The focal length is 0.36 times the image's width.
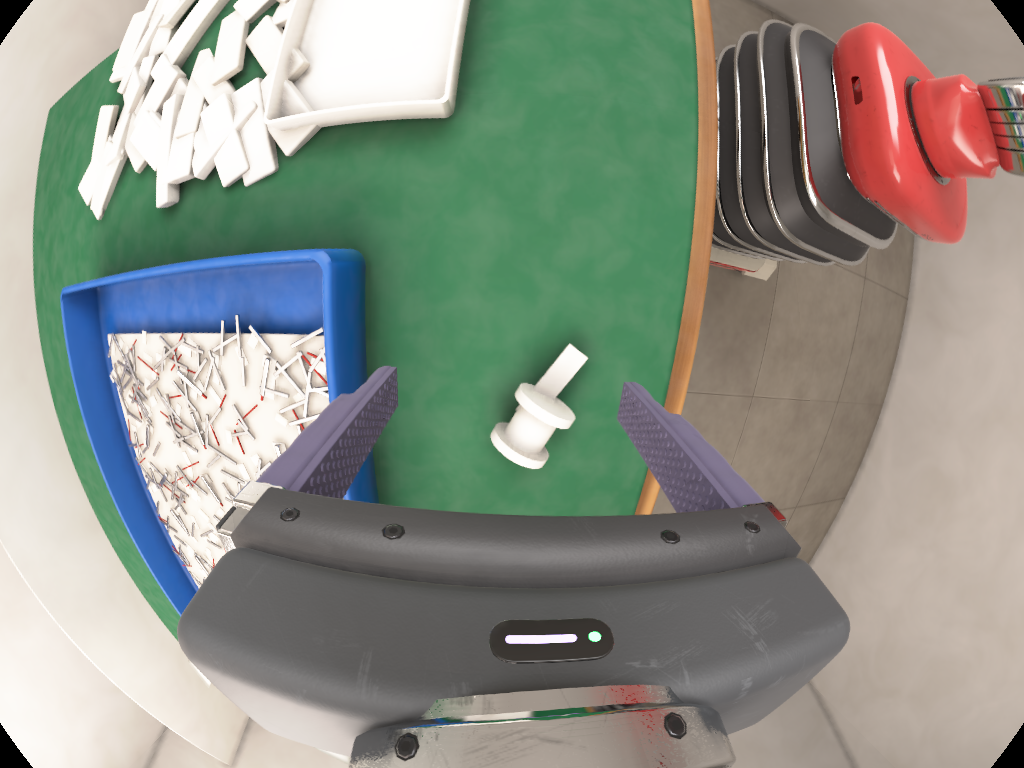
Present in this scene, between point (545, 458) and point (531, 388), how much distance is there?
75 millimetres

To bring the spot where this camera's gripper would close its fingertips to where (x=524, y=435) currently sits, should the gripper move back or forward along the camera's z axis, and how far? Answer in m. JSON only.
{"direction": "forward", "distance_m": 0.156}

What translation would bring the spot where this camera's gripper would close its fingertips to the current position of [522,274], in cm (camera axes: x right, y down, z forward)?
(1.1, -11.6, 15.5)

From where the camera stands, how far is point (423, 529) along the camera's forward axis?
0.228 ft

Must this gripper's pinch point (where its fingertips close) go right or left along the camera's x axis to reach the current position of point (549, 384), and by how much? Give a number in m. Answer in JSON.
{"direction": "right", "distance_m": 0.040}

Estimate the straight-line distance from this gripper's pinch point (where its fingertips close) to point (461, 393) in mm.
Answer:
203

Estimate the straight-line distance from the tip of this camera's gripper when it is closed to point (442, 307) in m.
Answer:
0.197

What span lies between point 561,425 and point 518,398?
4.9cm

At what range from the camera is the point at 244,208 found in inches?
12.54

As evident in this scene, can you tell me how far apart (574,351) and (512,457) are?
12.4cm

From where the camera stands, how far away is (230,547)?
69 mm

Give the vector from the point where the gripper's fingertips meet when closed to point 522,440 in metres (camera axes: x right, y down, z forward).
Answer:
(0.011, 0.051, 0.157)

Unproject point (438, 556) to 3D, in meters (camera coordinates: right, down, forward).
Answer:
(-0.014, 0.032, 0.063)

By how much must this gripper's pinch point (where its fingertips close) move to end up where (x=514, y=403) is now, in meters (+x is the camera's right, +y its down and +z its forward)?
(0.004, 0.016, 0.202)

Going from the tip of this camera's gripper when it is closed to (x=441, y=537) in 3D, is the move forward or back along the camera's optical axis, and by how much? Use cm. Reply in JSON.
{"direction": "back", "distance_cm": 14.0}

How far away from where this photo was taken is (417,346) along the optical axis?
38.4 centimetres

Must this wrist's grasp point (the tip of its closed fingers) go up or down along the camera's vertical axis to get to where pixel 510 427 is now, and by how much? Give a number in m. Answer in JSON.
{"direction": "down", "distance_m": 0.039}

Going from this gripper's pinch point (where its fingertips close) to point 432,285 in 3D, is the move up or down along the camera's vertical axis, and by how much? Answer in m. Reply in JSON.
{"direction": "up", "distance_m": 0.106}

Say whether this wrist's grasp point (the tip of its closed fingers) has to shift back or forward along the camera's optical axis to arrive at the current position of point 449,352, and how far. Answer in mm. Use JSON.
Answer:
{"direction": "forward", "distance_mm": 180}

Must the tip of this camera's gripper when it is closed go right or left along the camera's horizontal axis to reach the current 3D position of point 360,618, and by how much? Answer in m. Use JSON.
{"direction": "left", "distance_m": 0.023}
